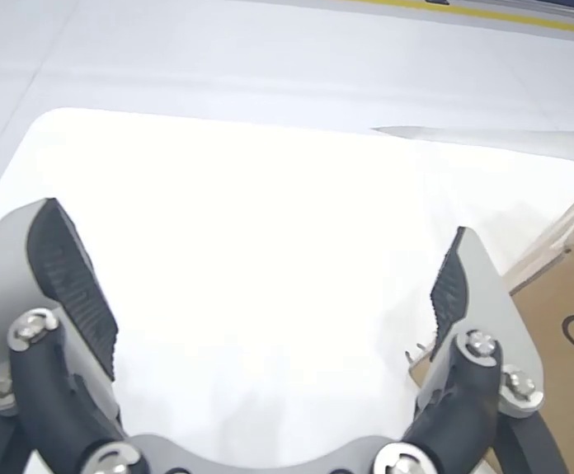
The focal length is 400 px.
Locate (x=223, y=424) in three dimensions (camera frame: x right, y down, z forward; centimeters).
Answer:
(-4.0, 11.9, 25.3)

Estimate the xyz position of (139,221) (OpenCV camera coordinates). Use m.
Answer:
(-0.124, -0.013, 0.324)

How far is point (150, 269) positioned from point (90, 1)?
1874 mm

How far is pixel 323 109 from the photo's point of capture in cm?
143.5

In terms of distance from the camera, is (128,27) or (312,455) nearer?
(312,455)

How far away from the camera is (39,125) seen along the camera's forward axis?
362 mm

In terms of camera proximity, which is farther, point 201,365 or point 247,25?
point 247,25

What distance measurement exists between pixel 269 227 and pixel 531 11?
2.725 metres

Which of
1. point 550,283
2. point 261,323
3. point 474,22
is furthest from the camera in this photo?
point 474,22

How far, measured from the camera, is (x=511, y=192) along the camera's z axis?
41.2cm

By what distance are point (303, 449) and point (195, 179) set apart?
234 millimetres

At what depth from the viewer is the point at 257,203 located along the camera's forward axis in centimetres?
35.6

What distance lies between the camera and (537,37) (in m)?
2.042

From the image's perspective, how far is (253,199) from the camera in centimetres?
35.7

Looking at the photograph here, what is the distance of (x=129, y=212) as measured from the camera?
1.076 feet

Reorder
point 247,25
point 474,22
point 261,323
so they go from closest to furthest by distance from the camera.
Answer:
point 261,323 → point 247,25 → point 474,22

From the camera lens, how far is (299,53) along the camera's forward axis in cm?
161.4

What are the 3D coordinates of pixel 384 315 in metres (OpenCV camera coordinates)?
(0.075, 0.060, 0.315)

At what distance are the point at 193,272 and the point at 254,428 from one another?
120 mm

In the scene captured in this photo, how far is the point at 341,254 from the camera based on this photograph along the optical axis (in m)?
0.339

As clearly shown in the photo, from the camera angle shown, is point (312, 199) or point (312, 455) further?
point (312, 199)

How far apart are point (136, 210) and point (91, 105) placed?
1.147m

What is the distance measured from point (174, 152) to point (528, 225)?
13.68 inches
